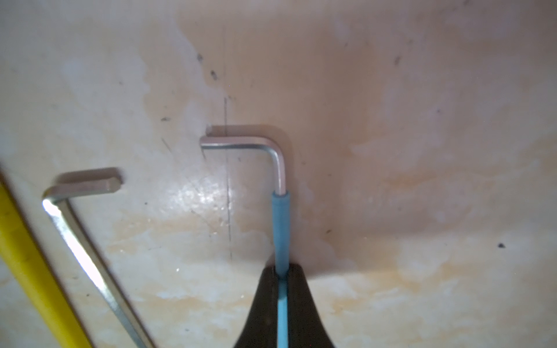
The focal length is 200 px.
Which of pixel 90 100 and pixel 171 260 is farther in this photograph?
pixel 171 260

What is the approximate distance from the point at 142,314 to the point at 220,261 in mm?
63

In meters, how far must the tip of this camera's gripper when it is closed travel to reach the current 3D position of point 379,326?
0.068

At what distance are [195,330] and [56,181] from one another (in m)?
0.100

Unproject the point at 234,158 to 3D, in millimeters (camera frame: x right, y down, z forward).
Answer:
(-16, -5, 72)

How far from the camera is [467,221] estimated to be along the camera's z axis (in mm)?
83

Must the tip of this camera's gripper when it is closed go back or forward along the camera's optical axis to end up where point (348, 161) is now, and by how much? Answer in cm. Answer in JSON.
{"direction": "back", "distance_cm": 2.3}

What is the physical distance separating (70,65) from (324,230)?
0.340 ft

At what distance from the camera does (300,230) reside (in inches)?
3.36

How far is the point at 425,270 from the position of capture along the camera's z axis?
0.309 feet

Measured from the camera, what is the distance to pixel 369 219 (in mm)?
82

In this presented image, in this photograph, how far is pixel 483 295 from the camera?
0.101 meters

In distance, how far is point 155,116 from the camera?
0.218 feet

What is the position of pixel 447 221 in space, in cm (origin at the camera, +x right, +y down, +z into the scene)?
(7.1, 1.9, 8.3)

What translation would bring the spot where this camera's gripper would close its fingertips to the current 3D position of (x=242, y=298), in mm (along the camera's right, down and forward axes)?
(-20, 12, 8)

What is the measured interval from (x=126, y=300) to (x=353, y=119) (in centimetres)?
14.0

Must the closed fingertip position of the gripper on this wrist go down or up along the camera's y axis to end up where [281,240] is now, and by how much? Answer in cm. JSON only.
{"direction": "up", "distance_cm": 2.4}

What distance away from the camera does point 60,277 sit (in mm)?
98

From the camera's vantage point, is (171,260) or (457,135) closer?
(457,135)

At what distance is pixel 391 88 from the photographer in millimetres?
62

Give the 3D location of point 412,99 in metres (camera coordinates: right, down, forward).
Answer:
(0.044, -0.022, 0.064)

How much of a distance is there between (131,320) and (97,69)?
0.392ft

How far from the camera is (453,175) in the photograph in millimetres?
74

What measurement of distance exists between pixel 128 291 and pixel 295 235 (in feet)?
0.307
